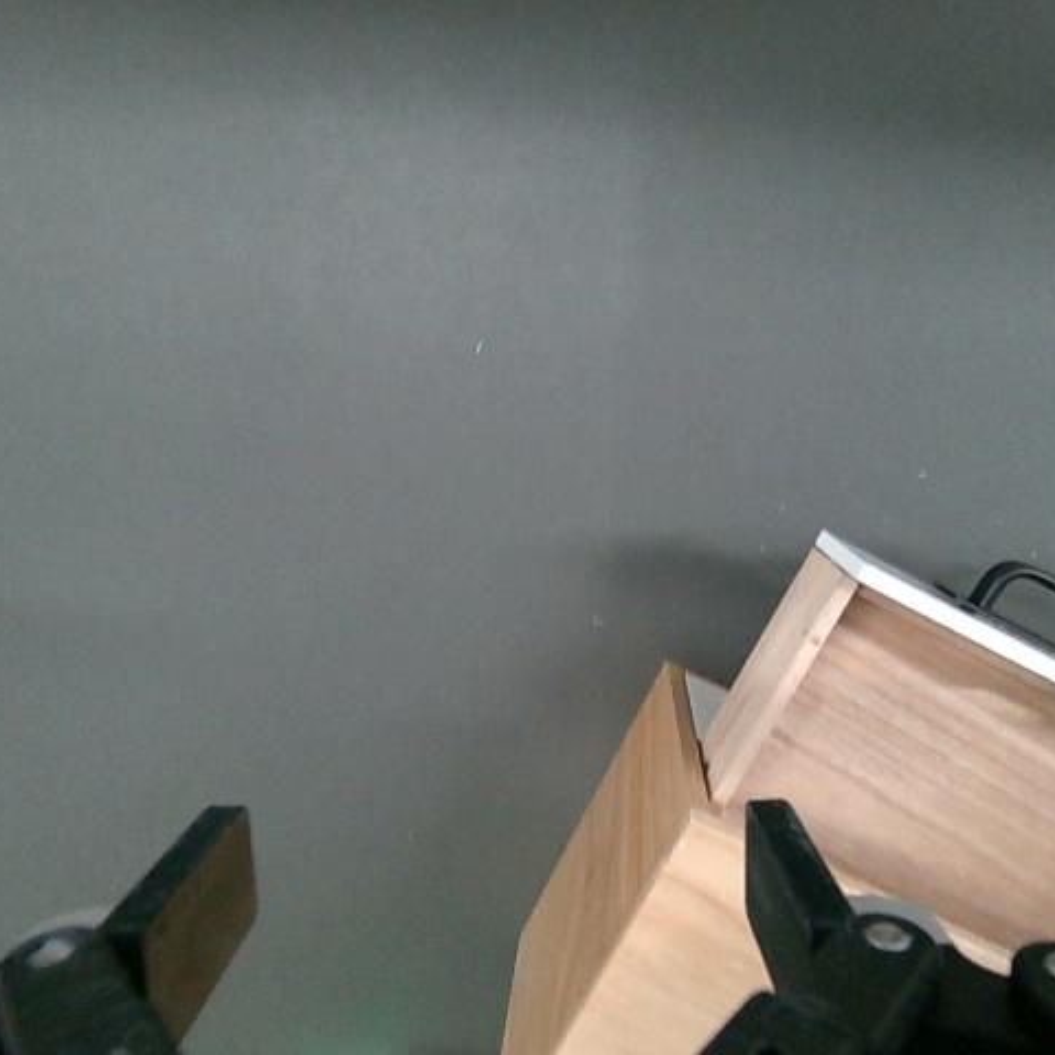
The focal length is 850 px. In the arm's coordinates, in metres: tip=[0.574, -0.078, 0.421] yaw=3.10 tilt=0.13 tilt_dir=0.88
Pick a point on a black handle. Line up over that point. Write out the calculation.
Black handle: pixel (1001, 576)
Going straight down, the gripper lands at: (591, 508)
Gap right in the picture ≈ 0.208 m
Gap up in the picture ≈ -0.012 m
Picture right, in the arm's axes = (cos(yaw), sin(yaw)) = (cos(3.10), sin(3.10)) = (-0.999, 0.042)
Picture up, in the arm's axes = (-sin(yaw), cos(yaw)) = (-0.042, -0.999)
Move = gap right × picture right + gap up × picture up = 0.208 × (-0.999, 0.042) + (-0.012) × (-0.042, -0.999) = (-0.207, 0.021) m
Target = tip + move = (0.574, -0.078) + (-0.207, 0.021) = (0.367, -0.057) m
Distance to move = √((-0.207)² + 0.021²) = 0.208 m
Lined up before moving (within 0.02 m)? 0.208 ≥ 0.02, so no
